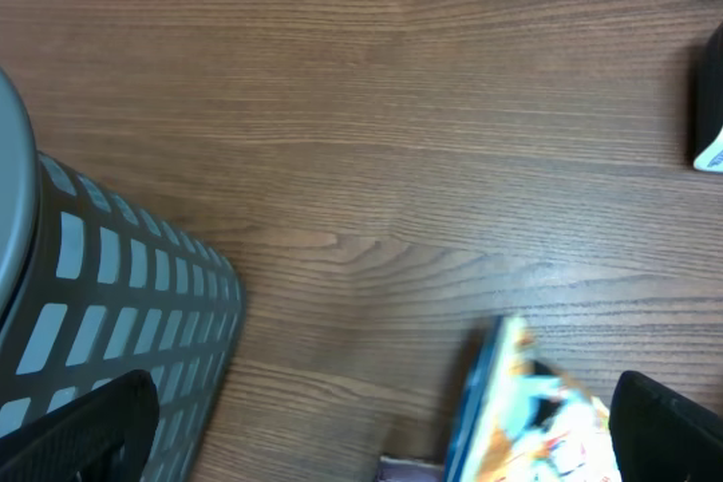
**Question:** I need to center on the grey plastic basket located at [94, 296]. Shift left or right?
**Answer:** Left

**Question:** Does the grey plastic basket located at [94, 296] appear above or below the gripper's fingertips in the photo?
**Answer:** Above

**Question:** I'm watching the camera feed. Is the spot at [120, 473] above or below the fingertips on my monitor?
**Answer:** Below

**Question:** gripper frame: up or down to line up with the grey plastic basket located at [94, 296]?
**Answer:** Down

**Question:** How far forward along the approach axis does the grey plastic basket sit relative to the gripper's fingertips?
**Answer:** ~8.4 centimetres

